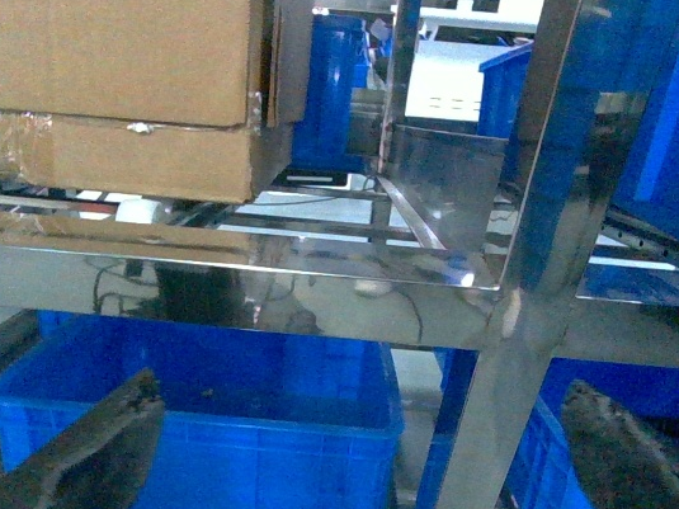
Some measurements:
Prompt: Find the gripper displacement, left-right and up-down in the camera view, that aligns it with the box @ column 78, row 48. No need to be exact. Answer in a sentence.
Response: Lining up the fingers on the box @ column 78, row 48 means moving them 146 millimetres to the left and 35 millimetres up.

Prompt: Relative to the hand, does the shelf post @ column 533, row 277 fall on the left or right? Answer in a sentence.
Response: To grasp the shelf post @ column 533, row 277, the jaws have to slide right.

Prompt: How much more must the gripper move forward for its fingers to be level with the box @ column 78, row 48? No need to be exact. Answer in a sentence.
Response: To be level with the box @ column 78, row 48, the gripper must still advance 234 millimetres.

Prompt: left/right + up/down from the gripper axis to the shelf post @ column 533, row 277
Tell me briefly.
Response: You'd move 92 millimetres to the right and 51 millimetres down.

